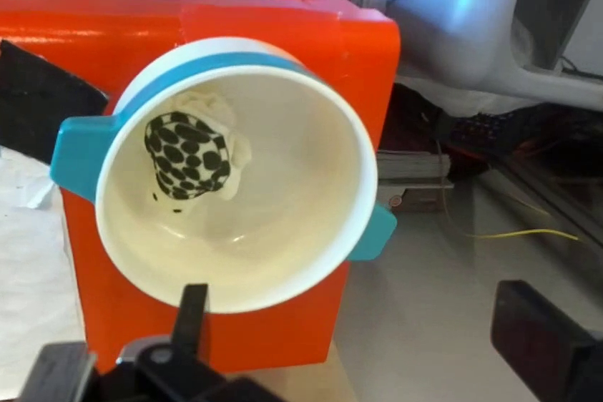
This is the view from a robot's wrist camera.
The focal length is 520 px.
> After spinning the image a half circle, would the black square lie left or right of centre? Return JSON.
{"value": "right"}
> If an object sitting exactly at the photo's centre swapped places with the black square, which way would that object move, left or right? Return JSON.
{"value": "left"}
